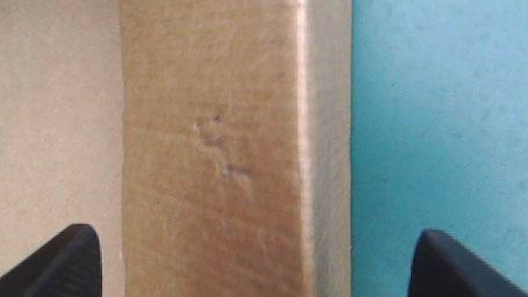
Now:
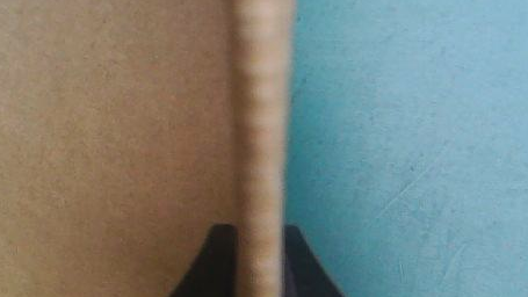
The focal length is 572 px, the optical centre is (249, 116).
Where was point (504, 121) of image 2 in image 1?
[495, 90]
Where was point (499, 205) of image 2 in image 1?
[511, 211]
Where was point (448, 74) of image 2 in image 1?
[404, 41]
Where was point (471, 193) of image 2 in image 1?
[469, 200]
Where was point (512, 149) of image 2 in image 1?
[514, 127]
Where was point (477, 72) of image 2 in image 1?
[444, 28]
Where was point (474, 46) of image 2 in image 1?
out of view
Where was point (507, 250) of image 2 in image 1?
out of view
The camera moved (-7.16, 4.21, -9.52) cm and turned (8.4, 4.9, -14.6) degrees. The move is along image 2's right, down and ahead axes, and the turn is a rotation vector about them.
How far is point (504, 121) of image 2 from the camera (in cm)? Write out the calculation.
Same point in image 1: (495, 90)
Lens distortion: small
Without the rotation = (495, 90) rotated by (-8.4, -4.9, 14.6) degrees = (430, 228)
Parallax in y = 228 − 121 = 107 px
Pixels from centre = 228 − 116 = 112 px
Depth = (focal length × move down − pixels from centre × move ahead) / parallax = (572 × 4.21 − 112 × (-9.52)) / 107 = (2408.12 − (-1066.24)) / 107 = 3474.36 / 107 = 32.5 cm
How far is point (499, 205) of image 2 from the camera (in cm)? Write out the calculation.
Same point in image 1: (511, 211)
Lens distortion: small
Without the rotation = (511, 211) rotated by (-8.4, -4.9, 14.6) degrees = (421, 353)
Parallax in y = 353 − 205 = 148 px
Pixels from centre = 353 − 116 = 237 px
Depth = (focal length × move down − pixels from centre × move ahead) / parallax = (572 × 4.21 − 237 × (-9.52)) / 148 = (2408.12 − (-2256.24)) / 148 = 4664.36 / 148 = 31.5 cm
